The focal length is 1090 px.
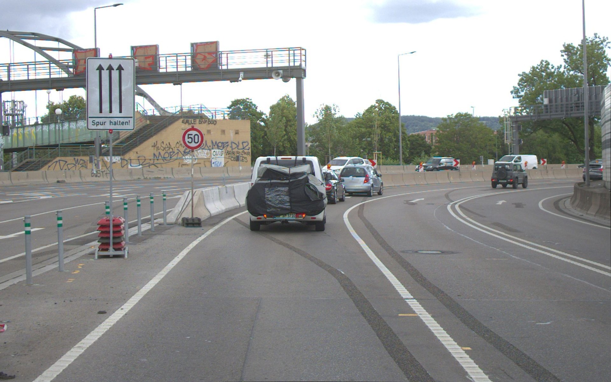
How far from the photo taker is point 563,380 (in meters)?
8.37

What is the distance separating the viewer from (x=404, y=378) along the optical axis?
27.4 ft

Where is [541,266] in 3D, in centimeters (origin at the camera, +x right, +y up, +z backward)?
(406, -134, -1859)

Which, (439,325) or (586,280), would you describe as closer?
(439,325)

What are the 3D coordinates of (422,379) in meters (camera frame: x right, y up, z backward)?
(0.90, -1.46, -8.31)

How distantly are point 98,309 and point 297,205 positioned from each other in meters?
12.6

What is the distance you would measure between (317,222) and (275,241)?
179cm

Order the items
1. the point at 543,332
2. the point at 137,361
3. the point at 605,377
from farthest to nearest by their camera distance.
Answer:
the point at 543,332, the point at 137,361, the point at 605,377

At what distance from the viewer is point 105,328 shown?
10860 millimetres

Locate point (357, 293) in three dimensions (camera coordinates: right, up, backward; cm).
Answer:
(70, -137, -1413)

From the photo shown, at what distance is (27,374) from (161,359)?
3.82ft

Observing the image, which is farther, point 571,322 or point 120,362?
point 571,322

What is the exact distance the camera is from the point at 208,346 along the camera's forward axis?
9.77 m

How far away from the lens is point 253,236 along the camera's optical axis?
25570 millimetres

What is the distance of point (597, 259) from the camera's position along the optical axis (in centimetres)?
2014

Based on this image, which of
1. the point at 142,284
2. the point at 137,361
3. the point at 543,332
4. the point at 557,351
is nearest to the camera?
the point at 137,361

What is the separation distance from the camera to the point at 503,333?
35.4 ft

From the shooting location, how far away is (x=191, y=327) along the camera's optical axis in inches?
433

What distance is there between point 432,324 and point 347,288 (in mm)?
3495

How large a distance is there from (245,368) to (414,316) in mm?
3633

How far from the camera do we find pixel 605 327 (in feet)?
36.8

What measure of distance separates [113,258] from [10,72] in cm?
4472
